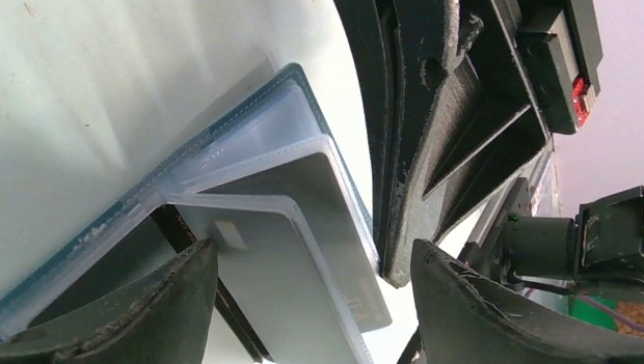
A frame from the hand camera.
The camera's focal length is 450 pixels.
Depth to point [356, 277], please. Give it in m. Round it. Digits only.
0.16
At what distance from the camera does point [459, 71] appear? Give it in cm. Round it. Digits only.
15
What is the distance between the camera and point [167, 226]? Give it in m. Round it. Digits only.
0.16
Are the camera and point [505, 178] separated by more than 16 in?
no
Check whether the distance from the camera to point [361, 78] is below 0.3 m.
yes
